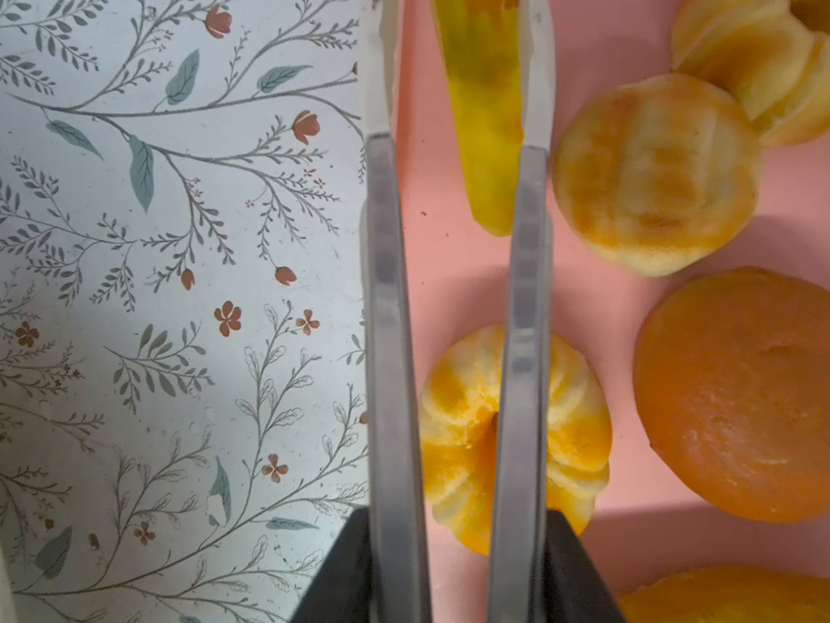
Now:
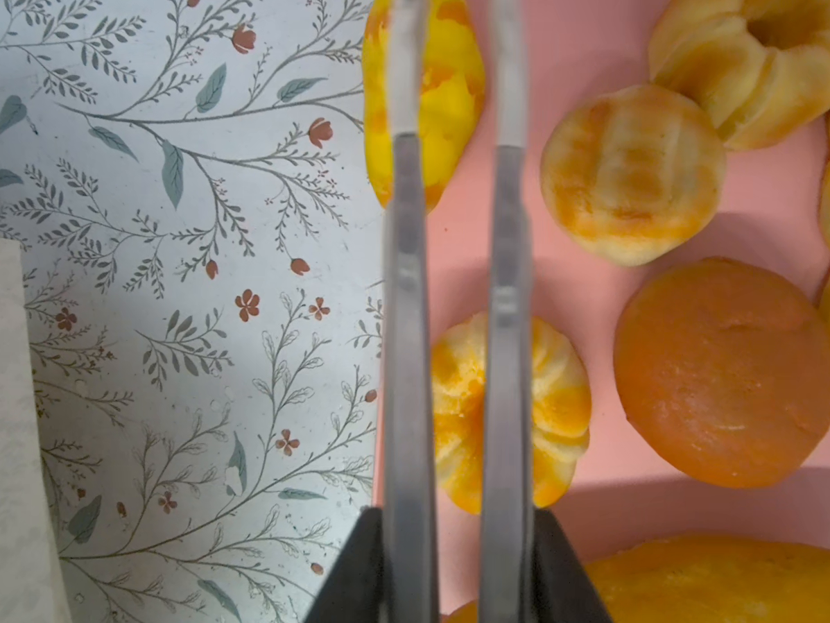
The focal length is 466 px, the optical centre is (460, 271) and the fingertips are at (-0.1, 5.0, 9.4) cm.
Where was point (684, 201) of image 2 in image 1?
[719, 207]
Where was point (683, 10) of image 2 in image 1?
out of view
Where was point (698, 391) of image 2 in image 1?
[736, 421]
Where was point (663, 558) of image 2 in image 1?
[692, 599]
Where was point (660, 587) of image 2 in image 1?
out of view
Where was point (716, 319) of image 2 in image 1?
[755, 339]
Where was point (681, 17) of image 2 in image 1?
out of view
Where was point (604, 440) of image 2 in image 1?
[625, 470]
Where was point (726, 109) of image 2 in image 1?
[764, 102]
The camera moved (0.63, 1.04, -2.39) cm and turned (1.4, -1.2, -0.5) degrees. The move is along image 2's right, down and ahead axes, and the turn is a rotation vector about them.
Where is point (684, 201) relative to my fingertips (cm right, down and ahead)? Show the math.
Same point in image 1: (719, 207)
Lens distortion: small
Without the rotation = (719, 207) rotated by (-1.4, 1.2, 0.5) degrees = (732, 220)
Shift in x = 732 - 684 = 48 px
Pixels from centre = 732 - 460 = 272 px
Depth = (focal length * move right - pixels from centre * move ahead) / shift = (466 * 0.63 - 272 * (-2.39)) / 48 = (293.58 - (-650.08)) / 48 = 943.66 / 48 = 19.7 cm
Right of the camera ≈ 9.5 cm
Down from the camera ≈ -2.8 cm
Offset = (right, down, depth) - fingertips = (9.5, -2.8, 19.7) - (-0.1, 5.0, 9.4) = (9.6, -7.8, 10.3) cm
Would the fingertips close on that exact spot? no
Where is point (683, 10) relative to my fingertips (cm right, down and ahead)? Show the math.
Same point in image 1: out of view, so can't triangulate
Estimated depth ≈ 20.6 cm
Right of the camera ≈ 9.9 cm
Down from the camera ≈ -10.8 cm
Offset = (right, down, depth) - fingertips = (9.9, -10.8, 20.6) - (-0.1, 5.0, 9.4) = (10.0, -15.8, 11.2) cm
Would the fingertips close on that exact spot? no
